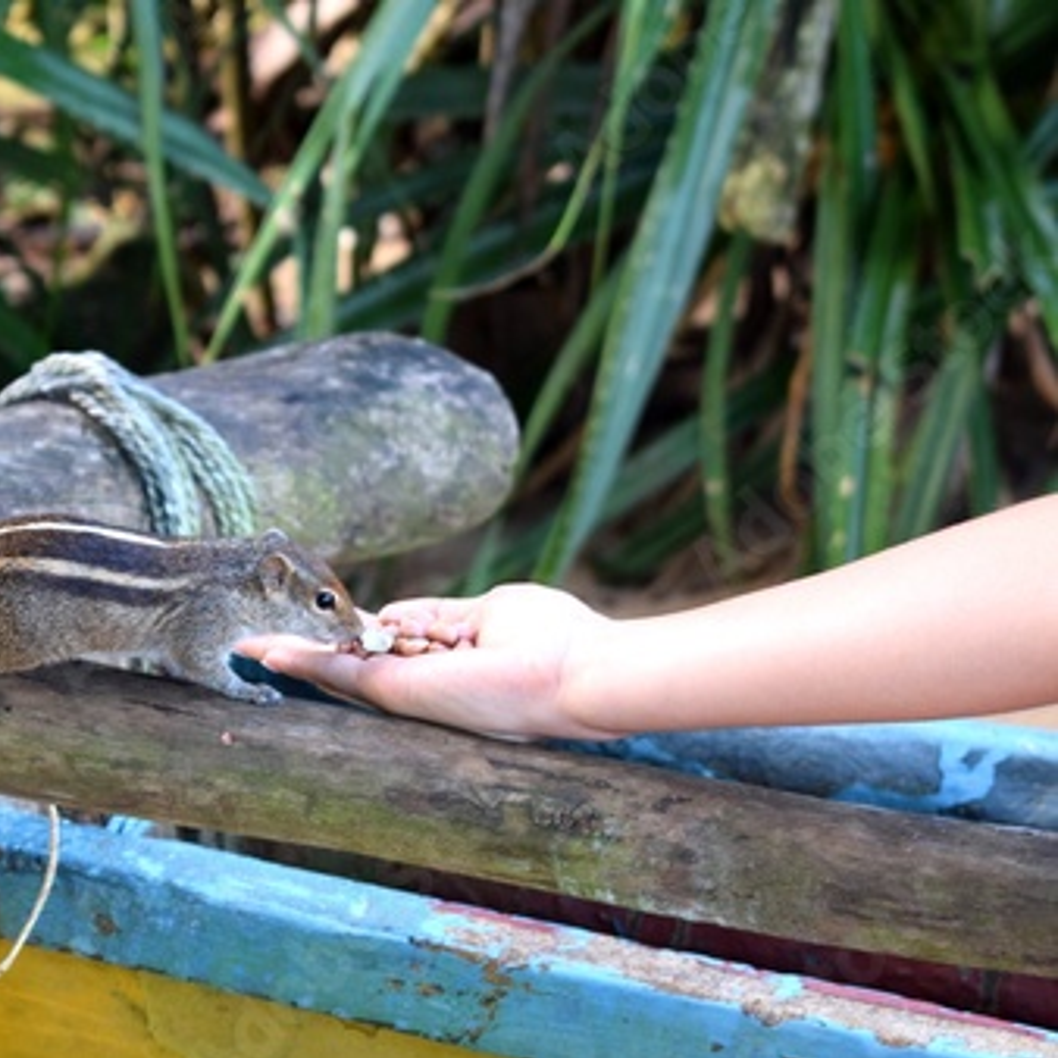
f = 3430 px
point (683, 859) camera depth: 3.9 feet
camera depth of the wooden log at pixel (273, 411): 5.3 feet
the green rope at pixel (148, 442) distance to camera: 4.9 feet
